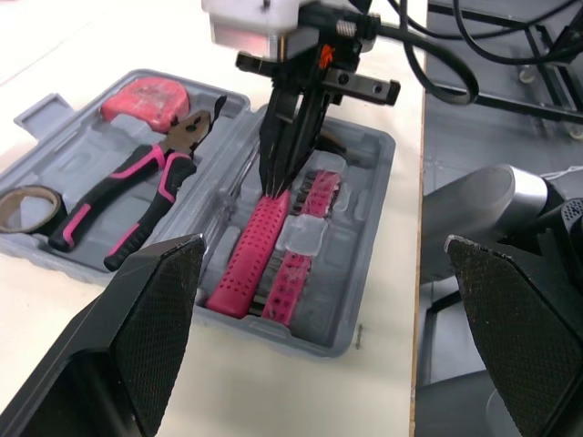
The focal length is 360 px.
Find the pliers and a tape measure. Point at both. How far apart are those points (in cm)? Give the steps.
Pliers: pixel (168, 198), depth ≈ 23.9 cm
Tape measure: pixel (147, 101), depth ≈ 29.4 cm
Offset across the image ≈ 9.1 cm
Depth offset = 29.4 - 23.9 = 5.5 cm
Distance = √(offset across the image² + depth offset²) = √(9.1² + 5.5²) = 10.6 cm
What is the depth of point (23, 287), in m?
0.198
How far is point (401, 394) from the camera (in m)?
0.189
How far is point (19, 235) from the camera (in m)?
0.208
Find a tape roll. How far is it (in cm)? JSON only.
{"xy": [23, 205], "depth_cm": 22.6}
